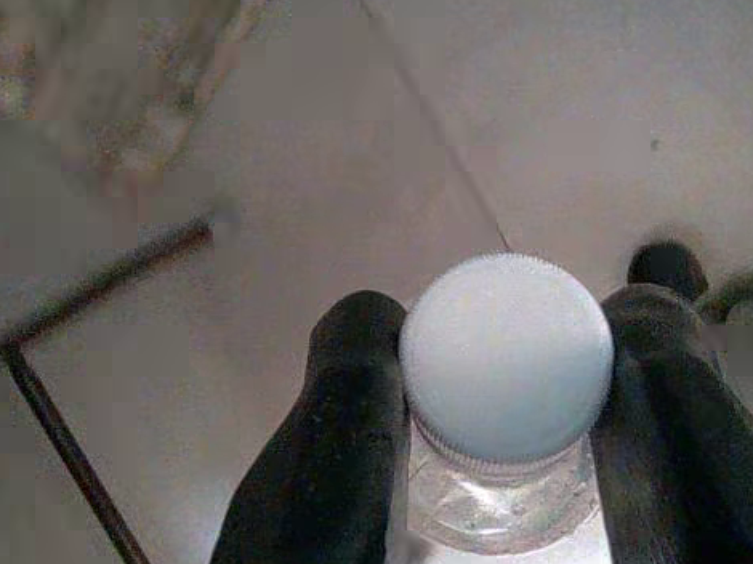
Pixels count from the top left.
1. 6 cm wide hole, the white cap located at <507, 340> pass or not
yes
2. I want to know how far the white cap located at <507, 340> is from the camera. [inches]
3.4 in
